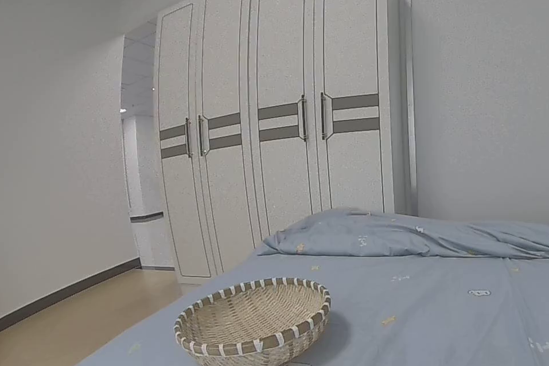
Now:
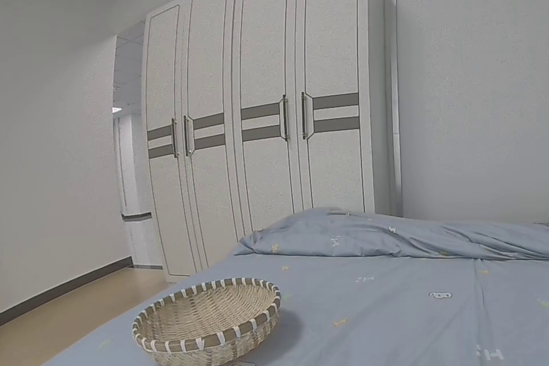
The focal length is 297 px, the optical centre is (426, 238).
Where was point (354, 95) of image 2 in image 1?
[374, 96]
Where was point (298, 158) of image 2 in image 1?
[317, 159]
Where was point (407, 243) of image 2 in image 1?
[436, 243]
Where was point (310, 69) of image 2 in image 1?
[329, 70]
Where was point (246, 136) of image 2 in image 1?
[263, 137]
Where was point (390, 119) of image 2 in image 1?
[406, 120]
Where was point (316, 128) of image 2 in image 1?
[336, 128]
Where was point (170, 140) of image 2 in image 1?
[184, 140]
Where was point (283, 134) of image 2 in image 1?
[302, 134]
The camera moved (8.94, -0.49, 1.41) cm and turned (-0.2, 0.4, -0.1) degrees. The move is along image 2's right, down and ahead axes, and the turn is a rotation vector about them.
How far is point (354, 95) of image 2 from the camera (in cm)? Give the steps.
In image 1: (374, 96)
Lens distortion: too large to triangulate
Estimated depth: about 136.7 cm
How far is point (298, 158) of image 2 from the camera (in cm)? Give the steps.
In image 1: (317, 159)
Lens distortion: too large to triangulate
Estimated depth: about 145.0 cm
